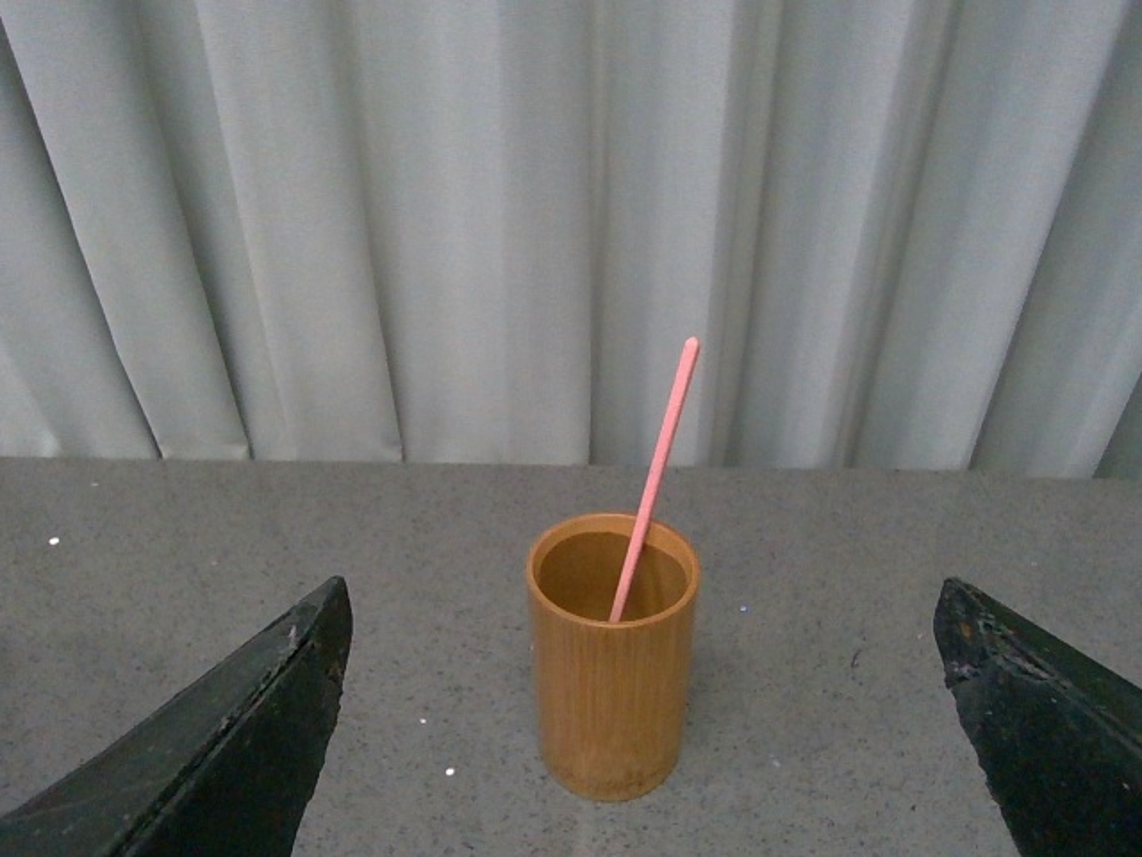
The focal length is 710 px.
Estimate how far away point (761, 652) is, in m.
0.458
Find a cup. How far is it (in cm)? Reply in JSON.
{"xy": [612, 679], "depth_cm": 32.3}
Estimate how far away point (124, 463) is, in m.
0.645
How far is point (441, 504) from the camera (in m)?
0.595
